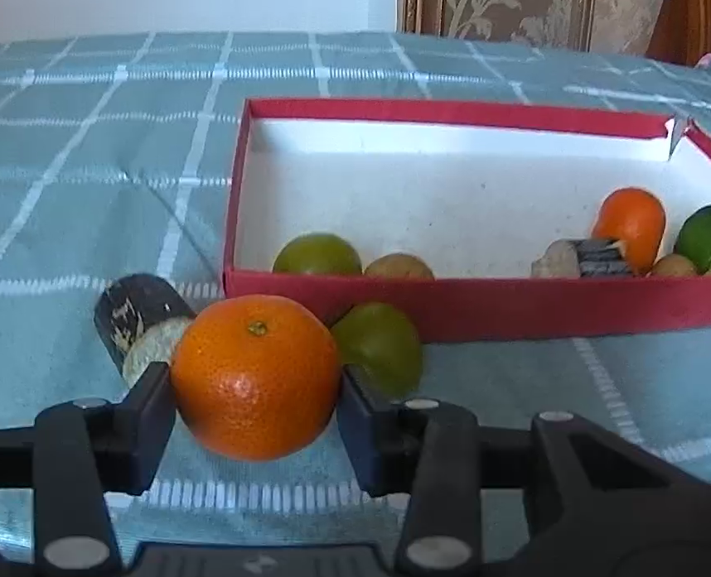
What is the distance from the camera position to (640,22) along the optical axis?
106.9 centimetres

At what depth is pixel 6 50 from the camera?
1.840ft

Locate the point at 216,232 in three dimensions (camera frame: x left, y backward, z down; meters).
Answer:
(0.066, -0.287, -0.027)

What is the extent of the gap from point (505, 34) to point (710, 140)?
24.98 inches

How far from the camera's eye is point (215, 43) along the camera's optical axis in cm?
58.0

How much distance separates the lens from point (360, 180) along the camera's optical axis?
334 mm

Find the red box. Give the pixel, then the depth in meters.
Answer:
(524, 303), 0.220 meters

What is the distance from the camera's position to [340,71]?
20.03 inches

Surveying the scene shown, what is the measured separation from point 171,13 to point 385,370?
2.502ft

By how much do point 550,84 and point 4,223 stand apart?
47.2 centimetres

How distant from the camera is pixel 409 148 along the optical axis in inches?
14.37

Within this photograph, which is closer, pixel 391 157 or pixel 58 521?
pixel 58 521

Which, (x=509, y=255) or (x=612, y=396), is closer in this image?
(x=612, y=396)

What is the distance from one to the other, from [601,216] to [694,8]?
99.8 cm

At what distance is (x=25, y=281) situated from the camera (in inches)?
9.46

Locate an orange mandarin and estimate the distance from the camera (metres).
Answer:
(255,377), 0.126 metres

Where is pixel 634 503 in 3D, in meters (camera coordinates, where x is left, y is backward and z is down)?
(-0.037, -0.072, 0.028)

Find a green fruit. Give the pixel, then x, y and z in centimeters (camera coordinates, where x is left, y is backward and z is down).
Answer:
(384,346), at (-0.9, -18.9, 1.8)

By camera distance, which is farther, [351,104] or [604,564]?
[351,104]

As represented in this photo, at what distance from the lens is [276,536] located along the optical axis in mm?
162
